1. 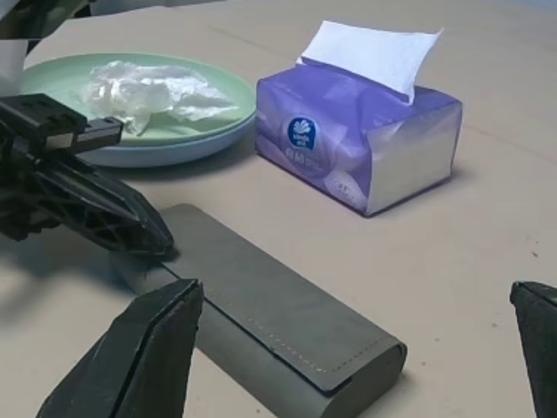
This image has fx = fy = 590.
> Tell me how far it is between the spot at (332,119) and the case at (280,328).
approximately 7 inches
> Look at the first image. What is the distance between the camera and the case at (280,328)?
approximately 10 inches
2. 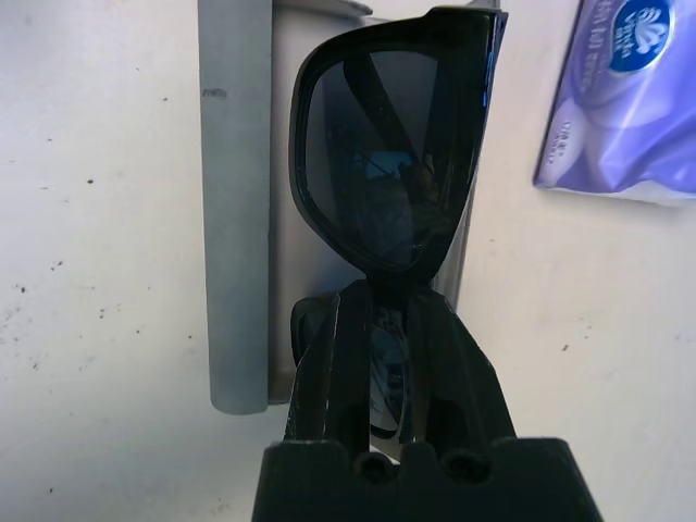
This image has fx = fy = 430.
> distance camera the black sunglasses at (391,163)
approximately 4 inches
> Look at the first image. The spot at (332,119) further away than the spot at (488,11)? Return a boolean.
false
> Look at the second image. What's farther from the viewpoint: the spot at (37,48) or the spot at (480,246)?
the spot at (480,246)
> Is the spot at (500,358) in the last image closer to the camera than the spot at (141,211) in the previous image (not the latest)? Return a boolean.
true
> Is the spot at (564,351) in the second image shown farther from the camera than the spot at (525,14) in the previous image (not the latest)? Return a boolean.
false
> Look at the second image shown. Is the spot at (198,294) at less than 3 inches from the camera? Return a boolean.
false
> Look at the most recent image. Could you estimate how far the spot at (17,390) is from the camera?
approximately 6 inches
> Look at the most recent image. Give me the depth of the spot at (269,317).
approximately 6 inches
